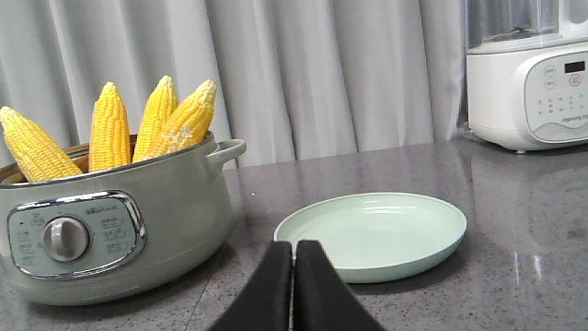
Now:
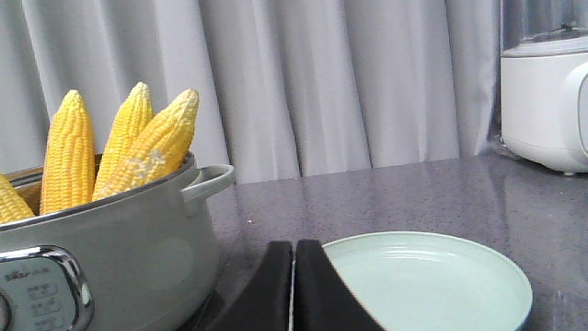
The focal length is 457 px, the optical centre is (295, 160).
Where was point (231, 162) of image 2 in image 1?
hidden
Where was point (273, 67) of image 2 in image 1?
[272, 64]
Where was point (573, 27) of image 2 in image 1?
[525, 28]
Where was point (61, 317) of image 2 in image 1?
[125, 242]
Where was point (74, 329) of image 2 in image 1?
[133, 253]
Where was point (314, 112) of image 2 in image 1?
[307, 104]
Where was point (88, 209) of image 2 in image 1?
[140, 166]
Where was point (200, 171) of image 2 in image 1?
[217, 144]
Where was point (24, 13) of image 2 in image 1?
[53, 17]
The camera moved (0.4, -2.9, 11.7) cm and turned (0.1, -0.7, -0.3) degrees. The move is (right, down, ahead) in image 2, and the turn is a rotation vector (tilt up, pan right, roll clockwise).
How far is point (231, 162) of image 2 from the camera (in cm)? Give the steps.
In image 1: hidden, so can't triangulate
Estimated depth ≈ 84.1 cm
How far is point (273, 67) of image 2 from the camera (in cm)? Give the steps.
In image 1: (272, 64)
Lens distortion: small
Without the rotation = (272, 64) rotated by (-0.1, 0.7, 0.3) degrees = (278, 65)
Parallax in x = 278 - 273 = 5 px, too small to triangulate
Estimated depth ≈ 78.5 cm
